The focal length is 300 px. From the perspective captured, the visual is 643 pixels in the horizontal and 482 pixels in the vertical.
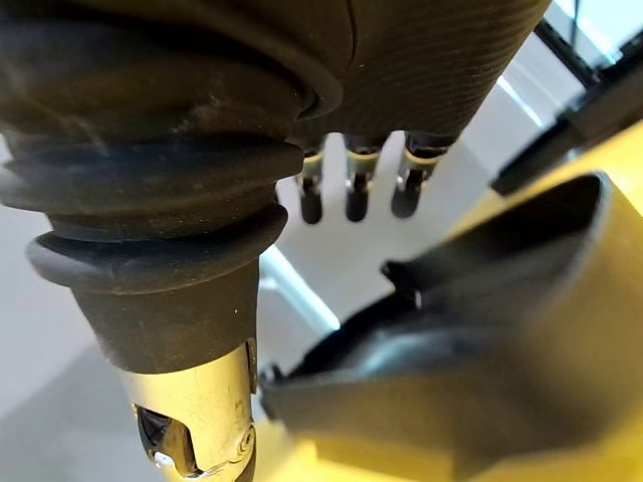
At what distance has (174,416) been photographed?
7.3cm

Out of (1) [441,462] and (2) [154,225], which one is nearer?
(2) [154,225]

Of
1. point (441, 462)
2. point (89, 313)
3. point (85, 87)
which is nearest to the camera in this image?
point (85, 87)

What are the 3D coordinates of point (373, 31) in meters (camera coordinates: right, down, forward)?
(0.011, -0.041, 0.056)

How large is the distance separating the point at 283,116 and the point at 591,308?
0.262 ft

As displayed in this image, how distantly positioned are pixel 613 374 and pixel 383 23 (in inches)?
3.58

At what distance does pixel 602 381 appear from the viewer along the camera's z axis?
0.232 ft

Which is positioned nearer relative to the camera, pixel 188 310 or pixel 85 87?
pixel 85 87

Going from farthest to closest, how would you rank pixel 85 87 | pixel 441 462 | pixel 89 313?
pixel 441 462, pixel 89 313, pixel 85 87

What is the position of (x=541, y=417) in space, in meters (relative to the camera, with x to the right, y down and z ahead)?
(0.057, 0.041, 0.076)

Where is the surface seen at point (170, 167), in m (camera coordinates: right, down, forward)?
(-0.022, -0.013, 0.047)

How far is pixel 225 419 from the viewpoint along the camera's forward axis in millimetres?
79

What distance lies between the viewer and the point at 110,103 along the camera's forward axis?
4.1cm

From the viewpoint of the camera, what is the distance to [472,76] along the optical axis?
7.4cm

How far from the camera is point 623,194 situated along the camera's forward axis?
9.2cm

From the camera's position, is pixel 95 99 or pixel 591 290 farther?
pixel 591 290

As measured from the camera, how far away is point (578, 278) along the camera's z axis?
7.3 centimetres

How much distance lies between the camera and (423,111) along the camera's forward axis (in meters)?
0.083

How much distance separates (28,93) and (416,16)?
64 millimetres

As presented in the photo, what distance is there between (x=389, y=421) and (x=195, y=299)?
92 mm

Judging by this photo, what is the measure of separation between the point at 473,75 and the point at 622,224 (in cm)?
5.6

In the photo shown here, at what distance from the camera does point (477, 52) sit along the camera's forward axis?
0.066 metres

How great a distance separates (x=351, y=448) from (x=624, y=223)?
18.8 centimetres
